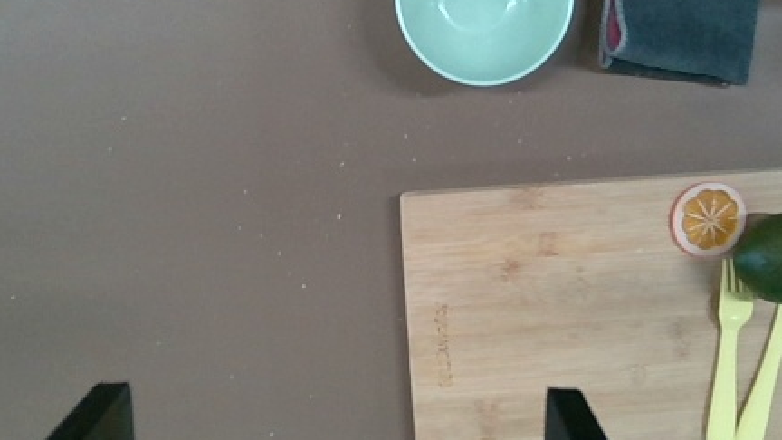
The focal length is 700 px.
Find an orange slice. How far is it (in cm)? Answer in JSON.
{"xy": [706, 220], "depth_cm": 53.1}
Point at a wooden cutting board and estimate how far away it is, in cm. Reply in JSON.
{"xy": [558, 283], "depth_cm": 54.0}
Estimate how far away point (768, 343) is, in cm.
54.8
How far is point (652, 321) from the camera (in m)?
0.546
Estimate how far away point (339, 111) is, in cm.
53.2
